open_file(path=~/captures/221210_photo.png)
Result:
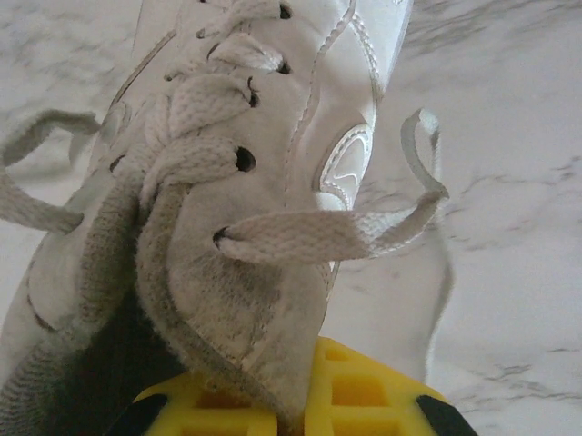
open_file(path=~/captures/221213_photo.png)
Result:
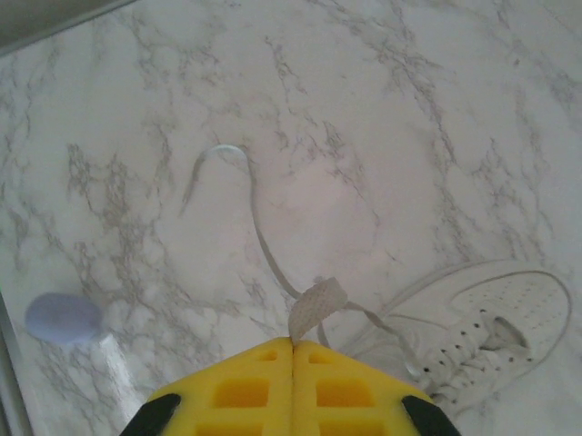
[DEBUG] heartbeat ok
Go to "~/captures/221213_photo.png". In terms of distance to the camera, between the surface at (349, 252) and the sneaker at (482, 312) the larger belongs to the surface at (349, 252).
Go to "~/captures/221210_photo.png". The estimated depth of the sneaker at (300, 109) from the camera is 0.083 m.
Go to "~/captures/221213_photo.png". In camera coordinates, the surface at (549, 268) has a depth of 0.345 m.
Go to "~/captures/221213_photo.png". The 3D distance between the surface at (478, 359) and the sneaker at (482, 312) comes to 0.041 m.
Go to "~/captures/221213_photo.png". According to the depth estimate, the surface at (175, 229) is 0.362 m from the camera.
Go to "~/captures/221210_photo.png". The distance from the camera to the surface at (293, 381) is 0.063 m.
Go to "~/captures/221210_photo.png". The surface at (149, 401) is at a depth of 0.062 m.
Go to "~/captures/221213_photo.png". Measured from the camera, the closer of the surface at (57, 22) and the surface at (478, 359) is the surface at (478, 359).
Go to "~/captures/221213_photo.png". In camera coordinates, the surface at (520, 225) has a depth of 0.360 m.
